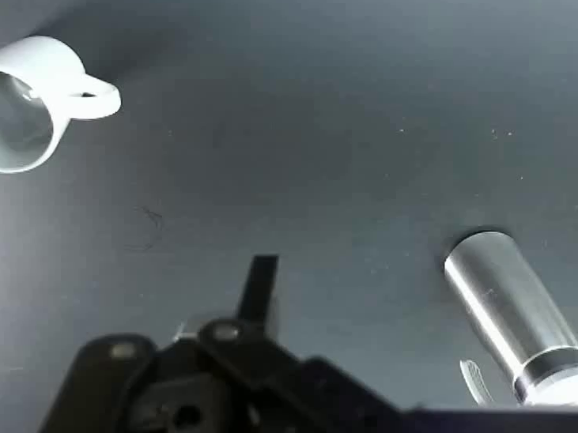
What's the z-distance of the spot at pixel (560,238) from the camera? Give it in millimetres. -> 696mm
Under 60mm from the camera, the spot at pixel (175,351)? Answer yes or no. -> No
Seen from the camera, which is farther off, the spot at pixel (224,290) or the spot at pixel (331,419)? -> The spot at pixel (224,290)
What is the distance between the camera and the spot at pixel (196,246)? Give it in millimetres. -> 664mm
